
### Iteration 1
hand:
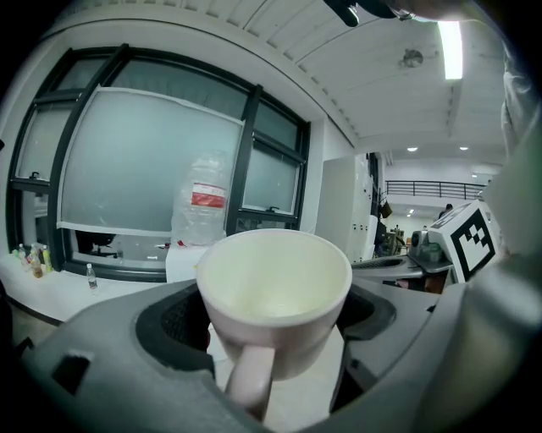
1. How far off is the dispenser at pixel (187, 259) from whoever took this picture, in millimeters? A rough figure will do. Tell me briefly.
Estimated at 466 mm.

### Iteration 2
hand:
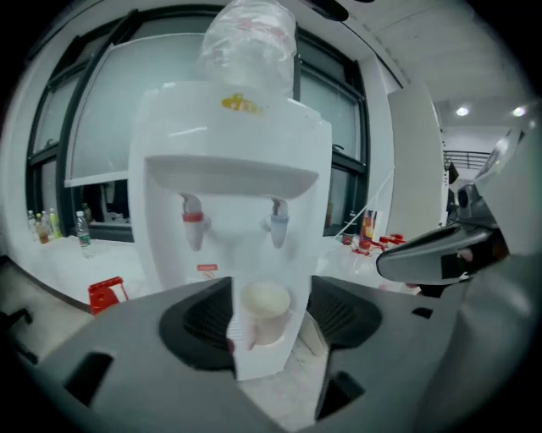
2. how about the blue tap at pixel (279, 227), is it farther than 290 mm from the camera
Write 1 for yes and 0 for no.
0
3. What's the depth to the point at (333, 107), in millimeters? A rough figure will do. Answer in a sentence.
That's 871 mm.
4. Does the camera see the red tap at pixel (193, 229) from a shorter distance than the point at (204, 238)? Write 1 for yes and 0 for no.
1
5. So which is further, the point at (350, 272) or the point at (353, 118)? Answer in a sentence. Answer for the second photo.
It's the point at (353, 118).
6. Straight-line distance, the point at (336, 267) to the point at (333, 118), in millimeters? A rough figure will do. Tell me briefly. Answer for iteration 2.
Straight line: 1174 mm.
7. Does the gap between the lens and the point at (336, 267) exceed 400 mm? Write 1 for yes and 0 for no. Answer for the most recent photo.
1
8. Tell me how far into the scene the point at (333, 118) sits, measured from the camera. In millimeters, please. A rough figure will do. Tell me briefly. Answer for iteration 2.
Roughly 892 mm.
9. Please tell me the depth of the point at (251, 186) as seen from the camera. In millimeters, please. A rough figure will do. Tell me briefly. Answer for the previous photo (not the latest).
Depth: 1298 mm.
